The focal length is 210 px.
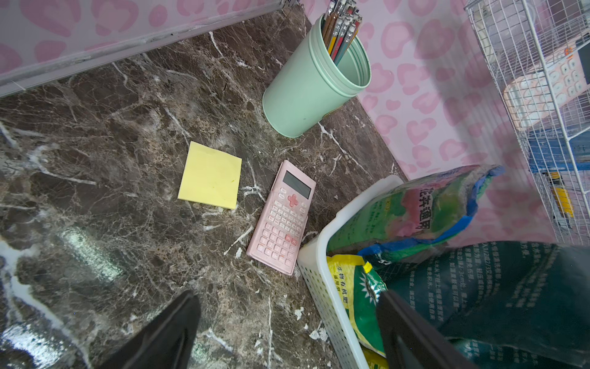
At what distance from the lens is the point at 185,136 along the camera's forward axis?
11.38 inches

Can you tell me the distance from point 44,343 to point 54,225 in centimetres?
9.6

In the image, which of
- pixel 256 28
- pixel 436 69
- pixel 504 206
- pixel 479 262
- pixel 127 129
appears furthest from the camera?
pixel 504 206

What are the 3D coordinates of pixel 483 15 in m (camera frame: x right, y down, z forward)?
(0.291, -0.235, 0.307)

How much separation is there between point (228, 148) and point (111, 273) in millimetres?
198

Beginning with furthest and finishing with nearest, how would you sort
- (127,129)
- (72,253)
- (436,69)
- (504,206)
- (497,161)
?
(504,206), (497,161), (436,69), (127,129), (72,253)

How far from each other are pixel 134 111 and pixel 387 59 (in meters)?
0.547

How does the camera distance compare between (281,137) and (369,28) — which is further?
(369,28)

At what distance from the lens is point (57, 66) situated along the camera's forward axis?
265 mm

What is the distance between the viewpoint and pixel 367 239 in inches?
9.90

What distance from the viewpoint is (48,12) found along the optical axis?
22.3 centimetres

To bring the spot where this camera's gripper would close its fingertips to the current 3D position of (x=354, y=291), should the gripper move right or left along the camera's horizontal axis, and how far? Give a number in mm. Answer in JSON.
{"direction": "right", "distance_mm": 81}

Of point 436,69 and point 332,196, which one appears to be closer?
point 332,196

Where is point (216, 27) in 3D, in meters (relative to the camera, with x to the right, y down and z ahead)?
(-0.127, -0.258, 0.363)

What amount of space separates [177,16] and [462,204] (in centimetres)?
47.5

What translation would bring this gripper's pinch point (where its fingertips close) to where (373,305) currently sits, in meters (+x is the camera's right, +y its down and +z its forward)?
(0.097, 0.079, 0.141)

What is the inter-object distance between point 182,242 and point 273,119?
23.4 centimetres

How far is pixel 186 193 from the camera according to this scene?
0.267 metres

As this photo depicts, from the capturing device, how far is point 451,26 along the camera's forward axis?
1.405 ft

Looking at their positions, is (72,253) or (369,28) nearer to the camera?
(72,253)

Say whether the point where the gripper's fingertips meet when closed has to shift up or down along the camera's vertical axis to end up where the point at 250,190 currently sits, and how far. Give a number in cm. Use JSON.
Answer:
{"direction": "up", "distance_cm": 4.0}

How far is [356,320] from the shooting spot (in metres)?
0.252

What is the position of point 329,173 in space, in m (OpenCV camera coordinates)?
(0.088, -0.021, 0.439)

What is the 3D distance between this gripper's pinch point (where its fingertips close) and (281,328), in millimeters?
254

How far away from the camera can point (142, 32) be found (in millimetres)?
324

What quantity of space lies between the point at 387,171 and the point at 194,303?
23.15 inches

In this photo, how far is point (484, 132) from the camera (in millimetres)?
500
